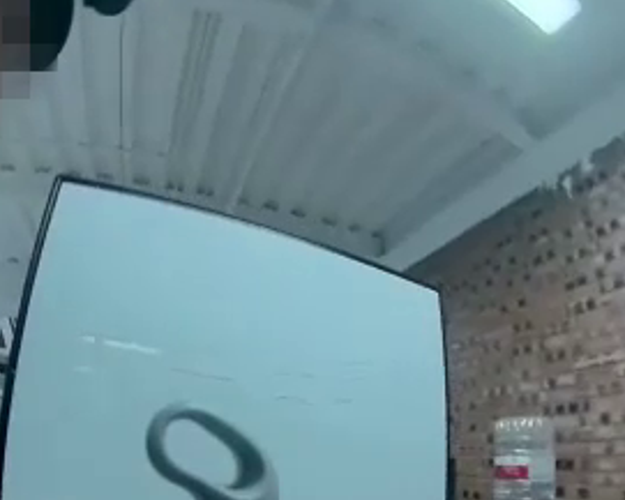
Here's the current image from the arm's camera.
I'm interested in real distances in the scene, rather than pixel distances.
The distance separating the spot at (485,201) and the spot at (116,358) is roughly 2.22 m.
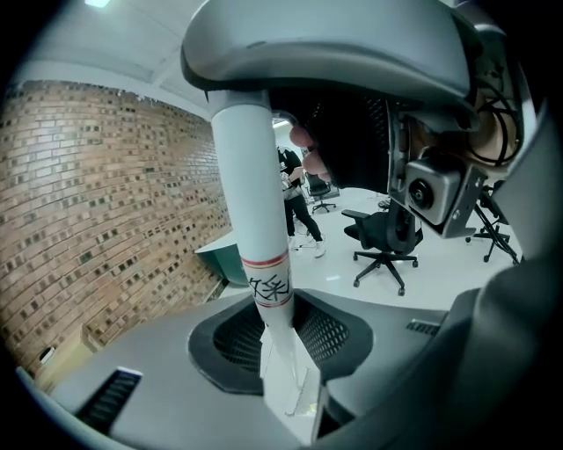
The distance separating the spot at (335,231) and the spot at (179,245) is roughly 2.22 m.
